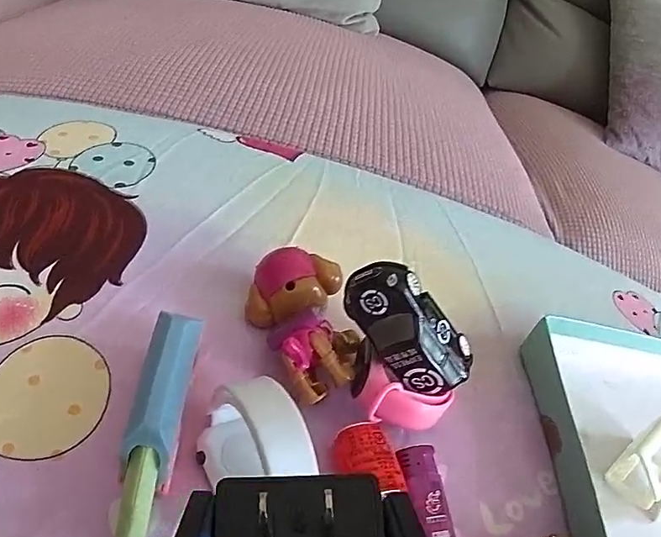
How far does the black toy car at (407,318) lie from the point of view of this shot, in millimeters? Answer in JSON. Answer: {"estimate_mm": 211}
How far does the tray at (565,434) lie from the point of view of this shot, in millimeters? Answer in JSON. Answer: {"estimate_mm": 233}
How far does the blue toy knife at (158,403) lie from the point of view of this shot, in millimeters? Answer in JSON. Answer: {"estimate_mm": 168}
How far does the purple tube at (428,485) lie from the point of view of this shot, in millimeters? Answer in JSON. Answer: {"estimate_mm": 207}
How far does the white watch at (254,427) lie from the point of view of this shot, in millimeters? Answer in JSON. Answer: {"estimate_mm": 167}
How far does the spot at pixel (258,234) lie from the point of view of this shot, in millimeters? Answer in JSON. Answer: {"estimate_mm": 304}
